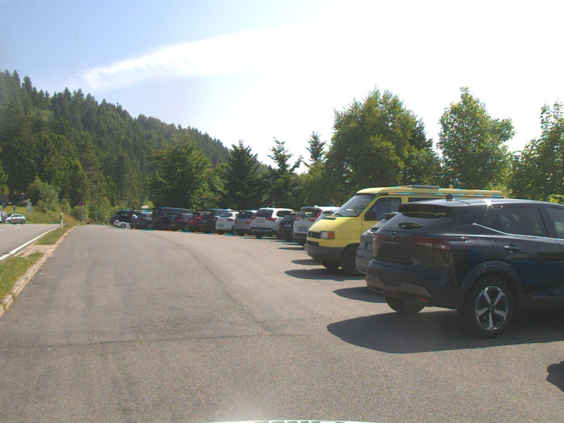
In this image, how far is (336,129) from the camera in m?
35.7

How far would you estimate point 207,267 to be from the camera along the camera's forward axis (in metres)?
14.3

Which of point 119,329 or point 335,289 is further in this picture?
point 335,289

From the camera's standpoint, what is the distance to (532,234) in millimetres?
6981

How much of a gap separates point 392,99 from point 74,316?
99.3ft

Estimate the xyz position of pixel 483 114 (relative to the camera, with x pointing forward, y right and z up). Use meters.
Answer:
(34.88, 12.13, 5.59)

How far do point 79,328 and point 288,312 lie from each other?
2810 mm

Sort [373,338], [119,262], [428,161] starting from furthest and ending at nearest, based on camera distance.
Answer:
[428,161]
[119,262]
[373,338]

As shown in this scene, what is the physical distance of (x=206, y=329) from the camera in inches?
278

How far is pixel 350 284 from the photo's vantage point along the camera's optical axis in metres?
11.3

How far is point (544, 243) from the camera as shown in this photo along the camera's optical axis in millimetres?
7130

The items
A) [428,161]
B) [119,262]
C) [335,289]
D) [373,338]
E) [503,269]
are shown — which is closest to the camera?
[373,338]

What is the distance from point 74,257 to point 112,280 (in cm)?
574

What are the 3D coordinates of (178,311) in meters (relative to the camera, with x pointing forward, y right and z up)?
(8.27, -1.49, -1.37)

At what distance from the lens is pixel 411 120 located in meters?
35.6

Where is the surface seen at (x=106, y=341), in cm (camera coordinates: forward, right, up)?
(646, -198, -139)

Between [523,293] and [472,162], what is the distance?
2773 cm

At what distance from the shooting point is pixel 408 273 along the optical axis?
23.9 feet

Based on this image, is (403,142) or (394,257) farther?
(403,142)

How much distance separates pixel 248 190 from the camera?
5209cm

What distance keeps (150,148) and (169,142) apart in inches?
308

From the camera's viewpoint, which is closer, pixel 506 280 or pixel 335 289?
pixel 506 280

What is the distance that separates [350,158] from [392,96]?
4839 mm
